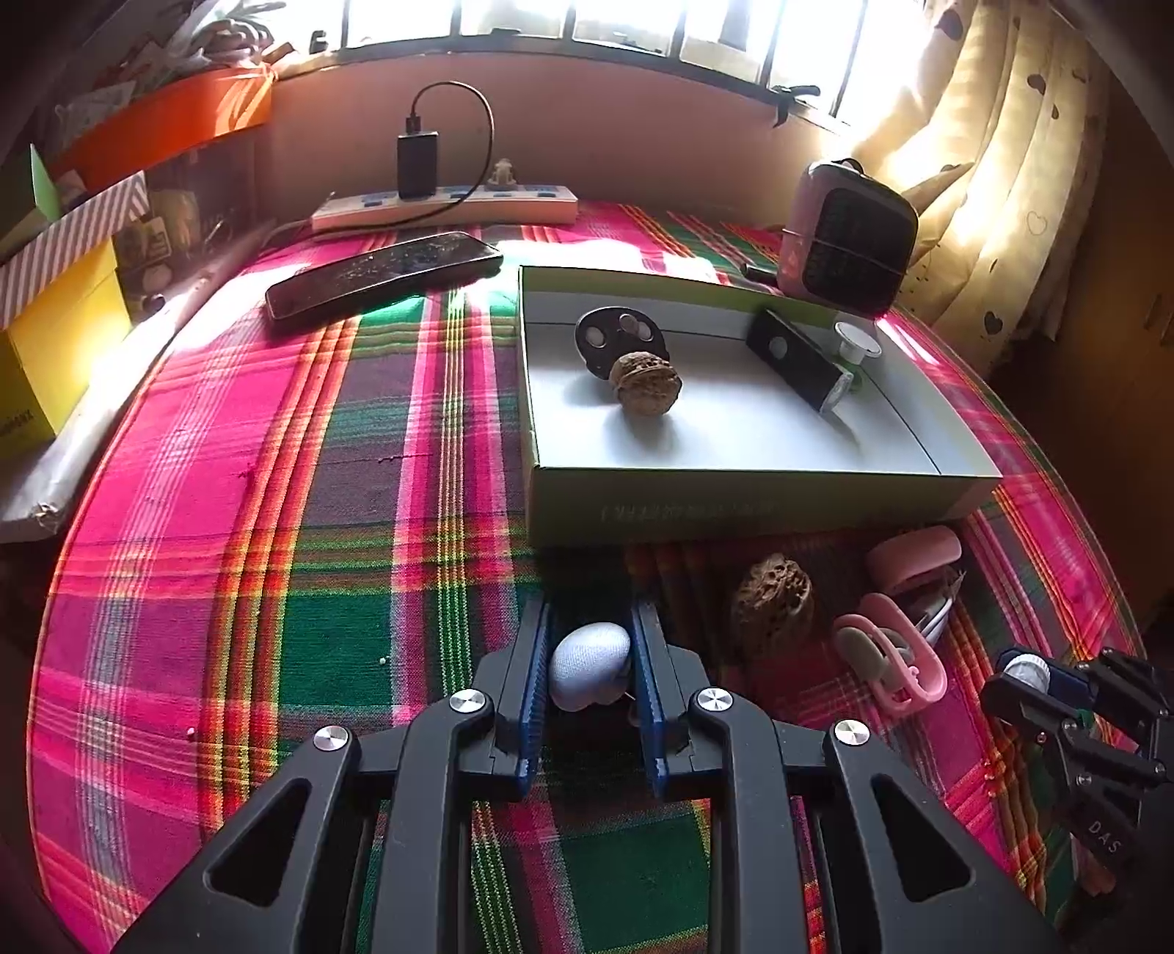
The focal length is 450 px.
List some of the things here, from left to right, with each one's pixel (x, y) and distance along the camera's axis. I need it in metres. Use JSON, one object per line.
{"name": "black smartphone", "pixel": [360, 283], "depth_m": 0.232}
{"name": "black charger adapter", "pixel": [417, 150], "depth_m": 0.299}
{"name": "white power strip", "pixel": [520, 204], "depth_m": 0.349}
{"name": "black round disc", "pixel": [603, 335], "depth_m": 0.199}
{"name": "brown walnut", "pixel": [644, 383], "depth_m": 0.175}
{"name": "green shallow box", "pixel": [739, 453], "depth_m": 0.188}
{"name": "black smartphone", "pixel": [819, 380], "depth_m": 0.212}
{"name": "pink portable heater", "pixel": [847, 243], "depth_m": 0.273}
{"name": "white round cap", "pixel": [856, 344], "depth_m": 0.223}

